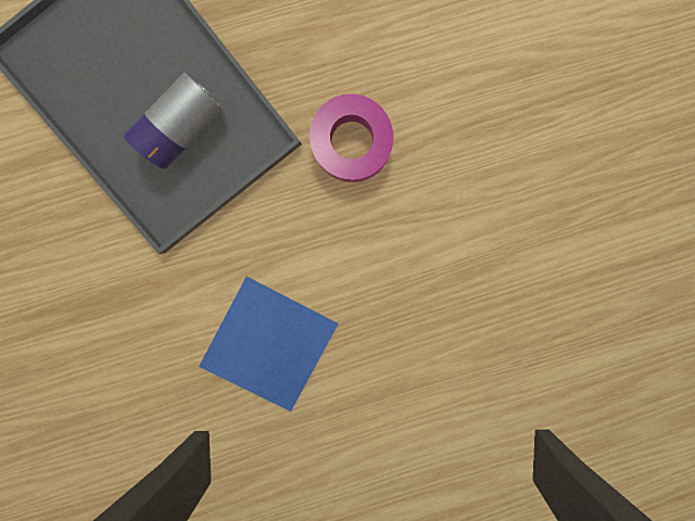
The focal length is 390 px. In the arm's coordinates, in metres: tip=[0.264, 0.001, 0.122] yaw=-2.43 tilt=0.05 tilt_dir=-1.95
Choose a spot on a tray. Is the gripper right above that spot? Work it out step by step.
Tray: pixel (117, 79)
Where the gripper would land: (363, 319)
Error right in the picture ≈ -0.182 m
Error up in the picture ≈ 0.184 m
Picture right, in the arm's axes = (cos(yaw), sin(yaw)) = (cos(-2.43), sin(-2.43)) = (-0.757, -0.653)
Picture up, in the arm's axes = (-sin(yaw), cos(yaw)) = (0.653, -0.757)
Move = error right · picture right + error up · picture up = -0.182 · (-0.757, -0.653) + 0.184 · (0.653, -0.757) = (0.258, -0.020) m
Target = tip + move = (0.264, 0.001) + (0.258, -0.020) = (0.522, -0.019) m
Length of the move = √(0.258² + (-0.020)²) = 0.259 m
Lined up (within 0.02 m)? 0.259 ≥ 0.02, so no
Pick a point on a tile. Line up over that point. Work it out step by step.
Tile: pixel (268, 344)
Where the gripper would land: (363, 319)
Error right in the picture ≈ -0.076 m
Error up in the picture ≈ -0.019 m
Picture right, in the arm's axes = (cos(yaw), sin(yaw)) = (cos(-2.43), sin(-2.43)) = (-0.757, -0.653)
Picture up, in the arm's axes = (-sin(yaw), cos(yaw)) = (0.653, -0.757)
Move = error right · picture right + error up · picture up = -0.076 · (-0.757, -0.653) + (-0.019) · (0.653, -0.757) = (0.045, 0.064) m
Target = tip + move = (0.264, 0.001) + (0.045, 0.064) = (0.309, 0.065) m
Length of the move = √(0.045² + 0.064²) = 0.078 m
Lined up to begin with (within 0.02 m)? 0.078 ≥ 0.02, so no
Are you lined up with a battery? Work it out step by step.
Battery: pixel (173, 122)
Where the gripper would land: (363, 319)
Error right in the picture ≈ -0.129 m
Error up in the picture ≈ 0.146 m
Picture right, in the arm's axes = (cos(yaw), sin(yaw)) = (cos(-2.43), sin(-2.43)) = (-0.757, -0.653)
Picture up, in the arm's axes = (-sin(yaw), cos(yaw)) = (0.653, -0.757)
Move = error right · picture right + error up · picture up = -0.129 · (-0.757, -0.653) + 0.146 · (0.653, -0.757) = (0.193, -0.026) m
Target = tip + move = (0.264, 0.001) + (0.193, -0.026) = (0.457, -0.025) m
Length of the move = √(0.193² + (-0.026)²) = 0.195 m
Lined up (within 0.02 m)? 0.195 ≥ 0.02, so no
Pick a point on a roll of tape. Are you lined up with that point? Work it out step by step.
Roll of tape: pixel (357, 114)
Where the gripper would land: (363, 319)
Error right in the picture ≈ -0.004 m
Error up in the picture ≈ 0.156 m
Picture right, in the arm's axes = (cos(yaw), sin(yaw)) = (cos(-2.43), sin(-2.43)) = (-0.757, -0.653)
Picture up, in the arm's axes = (-sin(yaw), cos(yaw)) = (0.653, -0.757)
Move = error right · picture right + error up · picture up = -0.004 · (-0.757, -0.653) + 0.156 · (0.653, -0.757) = (0.105, -0.115) m
Target = tip + move = (0.264, 0.001) + (0.105, -0.115) = (0.369, -0.114) m
Length of the move = √(0.105² + (-0.115)²) = 0.156 m
Lined up (within 0.02 m)? 0.156 ≥ 0.02, so no
